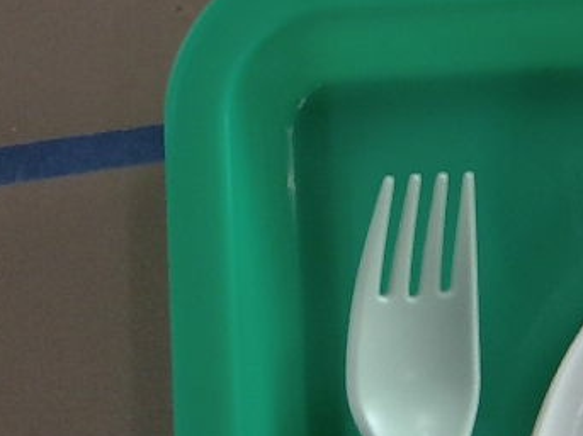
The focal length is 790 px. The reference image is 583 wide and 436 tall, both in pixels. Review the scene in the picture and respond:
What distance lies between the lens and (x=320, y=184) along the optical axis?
19.7cm

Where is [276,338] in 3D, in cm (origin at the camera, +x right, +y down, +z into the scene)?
(-0.3, 2.8, 18.7)

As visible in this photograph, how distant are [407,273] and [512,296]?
31 mm

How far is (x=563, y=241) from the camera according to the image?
191 mm

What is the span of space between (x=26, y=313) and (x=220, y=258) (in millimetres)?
80

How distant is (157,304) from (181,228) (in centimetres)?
5.4

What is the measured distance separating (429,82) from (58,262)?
0.109m

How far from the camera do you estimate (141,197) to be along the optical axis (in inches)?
8.51

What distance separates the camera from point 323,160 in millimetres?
197

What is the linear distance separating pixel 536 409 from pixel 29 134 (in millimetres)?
150

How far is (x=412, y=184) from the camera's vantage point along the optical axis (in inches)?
7.61

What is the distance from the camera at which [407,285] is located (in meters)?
0.177

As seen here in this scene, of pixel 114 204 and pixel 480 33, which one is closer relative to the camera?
pixel 480 33

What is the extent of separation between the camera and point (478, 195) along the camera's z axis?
0.632 feet

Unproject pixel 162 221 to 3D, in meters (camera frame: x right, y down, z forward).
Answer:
(-0.034, 0.001, 0.215)

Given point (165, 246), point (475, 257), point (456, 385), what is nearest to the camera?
point (456, 385)

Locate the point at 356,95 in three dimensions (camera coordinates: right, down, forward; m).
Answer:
(0.016, -0.031, 0.195)

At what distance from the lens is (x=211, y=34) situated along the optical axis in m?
0.167

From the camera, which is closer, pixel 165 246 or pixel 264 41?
pixel 264 41

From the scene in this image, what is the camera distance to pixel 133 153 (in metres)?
0.215

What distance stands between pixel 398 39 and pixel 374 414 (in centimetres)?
8.3

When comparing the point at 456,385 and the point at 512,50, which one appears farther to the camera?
the point at 512,50

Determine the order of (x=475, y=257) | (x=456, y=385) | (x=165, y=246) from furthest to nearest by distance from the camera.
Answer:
1. (x=165, y=246)
2. (x=475, y=257)
3. (x=456, y=385)
